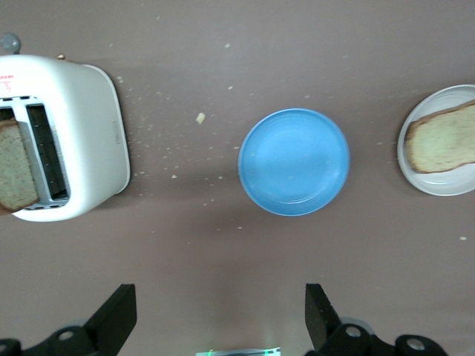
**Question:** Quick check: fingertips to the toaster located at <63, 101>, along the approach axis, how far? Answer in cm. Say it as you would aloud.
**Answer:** twenty-one centimetres

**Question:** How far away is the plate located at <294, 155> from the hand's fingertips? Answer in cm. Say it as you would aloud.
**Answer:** forty centimetres

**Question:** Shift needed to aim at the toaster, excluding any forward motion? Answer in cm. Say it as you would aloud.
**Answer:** twenty-two centimetres left / fifteen centimetres up

